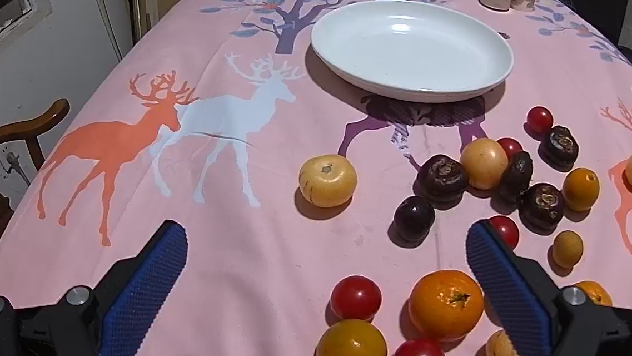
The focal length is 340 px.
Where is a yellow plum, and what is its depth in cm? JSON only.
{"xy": [351, 349], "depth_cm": 14.9}
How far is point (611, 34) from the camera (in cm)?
130.6
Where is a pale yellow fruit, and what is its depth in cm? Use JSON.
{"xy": [328, 182], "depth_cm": 24.6}
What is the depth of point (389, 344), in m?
0.178
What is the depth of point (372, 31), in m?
0.477
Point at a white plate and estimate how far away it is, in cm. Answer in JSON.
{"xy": [411, 49], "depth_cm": 44.3}
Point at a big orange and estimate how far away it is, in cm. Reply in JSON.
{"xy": [446, 303], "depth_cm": 16.4}
